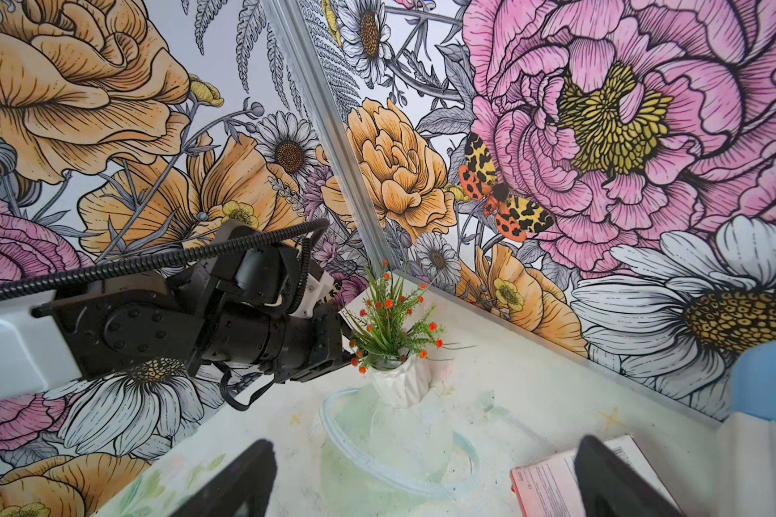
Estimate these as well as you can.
- From the jaws, how far left or right is the potted gypsophila (mm)?
- Left: 48 mm.
- Looking at this photo, what's the depth of the potted gypsophila (mm)?
- 423 mm.
